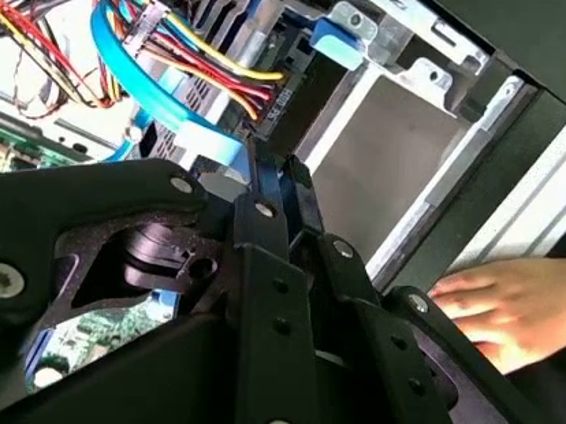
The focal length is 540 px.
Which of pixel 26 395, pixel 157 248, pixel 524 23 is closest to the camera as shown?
pixel 26 395

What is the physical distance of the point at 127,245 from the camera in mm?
105

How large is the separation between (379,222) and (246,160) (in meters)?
0.11

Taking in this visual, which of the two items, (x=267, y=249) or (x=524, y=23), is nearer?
(x=267, y=249)

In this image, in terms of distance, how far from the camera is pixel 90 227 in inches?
3.44

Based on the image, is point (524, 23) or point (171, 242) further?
point (524, 23)

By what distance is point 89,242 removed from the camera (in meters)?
0.09

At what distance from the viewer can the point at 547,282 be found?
45.6 cm

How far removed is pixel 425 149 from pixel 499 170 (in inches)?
1.74

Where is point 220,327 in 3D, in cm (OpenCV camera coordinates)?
(-1.0, 1.9, 8.8)

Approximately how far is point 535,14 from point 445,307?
308 millimetres

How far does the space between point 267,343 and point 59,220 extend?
37 mm

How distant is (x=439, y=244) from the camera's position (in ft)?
0.67

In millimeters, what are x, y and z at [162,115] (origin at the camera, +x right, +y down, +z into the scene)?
(-34, -27, 147)

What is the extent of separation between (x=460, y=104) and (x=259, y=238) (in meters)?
0.11

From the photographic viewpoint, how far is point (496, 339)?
0.44 metres

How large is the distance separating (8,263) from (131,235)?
0.04m

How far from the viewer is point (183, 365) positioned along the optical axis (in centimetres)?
7.7

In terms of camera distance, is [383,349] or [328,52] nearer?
[383,349]

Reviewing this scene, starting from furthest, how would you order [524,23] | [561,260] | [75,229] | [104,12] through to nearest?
[561,260], [524,23], [104,12], [75,229]

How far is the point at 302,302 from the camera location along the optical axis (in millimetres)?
93

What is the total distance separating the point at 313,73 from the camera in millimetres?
181

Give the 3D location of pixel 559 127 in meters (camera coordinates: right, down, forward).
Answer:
(0.095, -0.029, 0.195)
